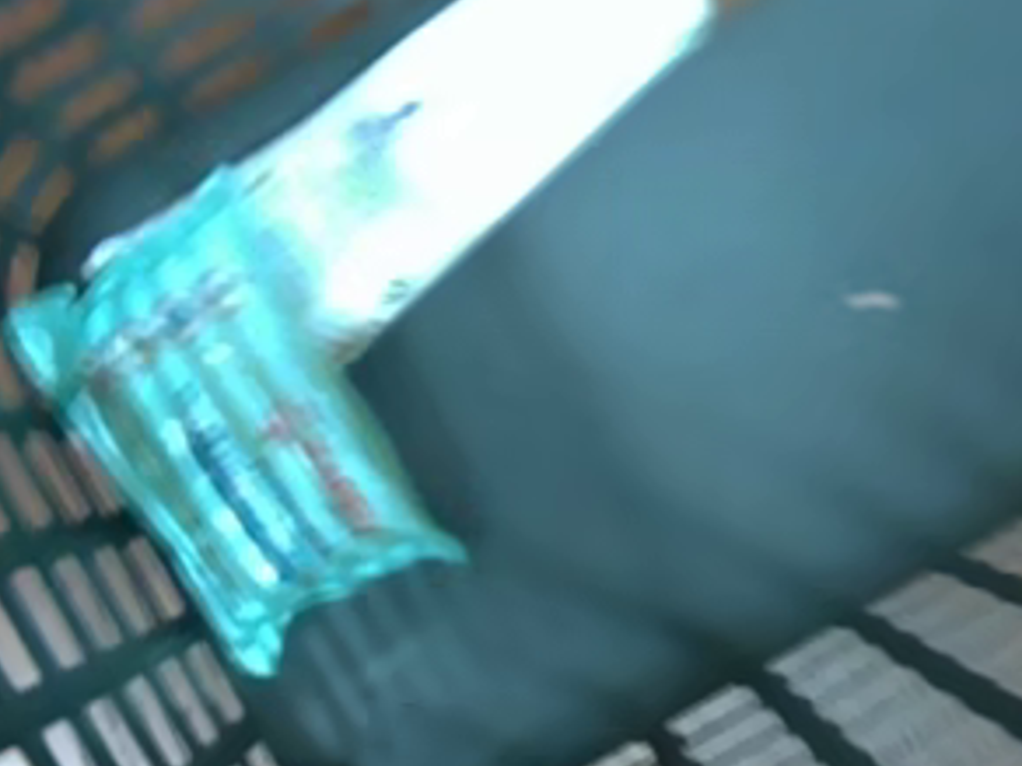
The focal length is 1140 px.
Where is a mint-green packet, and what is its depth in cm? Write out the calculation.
Pixel: (215, 410)
Edge pixels: (120, 259), (329, 599)
Size in pixels = sqrt((329 - 120)^2 + (599 - 259)^2) = 399 px
Physical size: about 11.1 cm
Depth = focal length * physical size / size in pixels = 1140 * 11.1 / 399 = 31.7 cm
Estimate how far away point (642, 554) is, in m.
0.373
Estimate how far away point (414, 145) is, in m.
0.325
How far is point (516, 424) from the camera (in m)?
0.367
